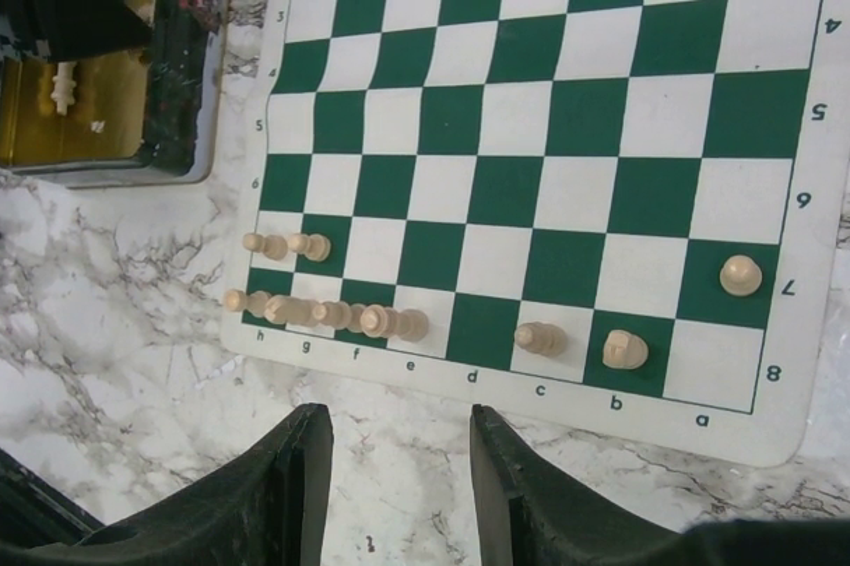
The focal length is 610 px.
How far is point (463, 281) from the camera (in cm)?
32.5
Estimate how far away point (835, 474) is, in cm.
24.7
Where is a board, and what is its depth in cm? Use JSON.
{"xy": [537, 153], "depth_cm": 30.9}
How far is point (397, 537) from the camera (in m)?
0.34
